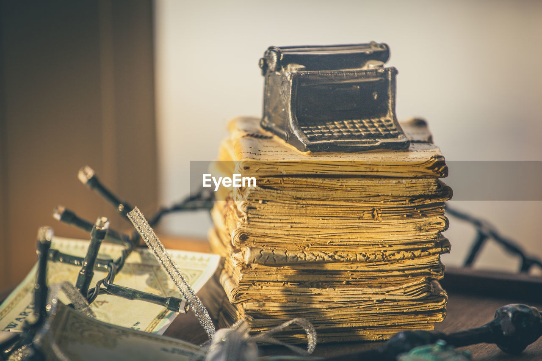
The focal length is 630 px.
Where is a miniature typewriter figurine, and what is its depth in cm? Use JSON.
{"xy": [331, 97], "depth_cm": 25.1}
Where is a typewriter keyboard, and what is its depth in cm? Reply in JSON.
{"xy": [351, 129], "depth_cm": 24.7}
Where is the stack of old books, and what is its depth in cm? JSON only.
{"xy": [331, 235], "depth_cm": 23.3}
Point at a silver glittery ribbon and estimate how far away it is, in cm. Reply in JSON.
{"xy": [171, 270], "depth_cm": 24.0}
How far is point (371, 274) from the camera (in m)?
0.240
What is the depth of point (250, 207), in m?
0.227
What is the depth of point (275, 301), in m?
0.238
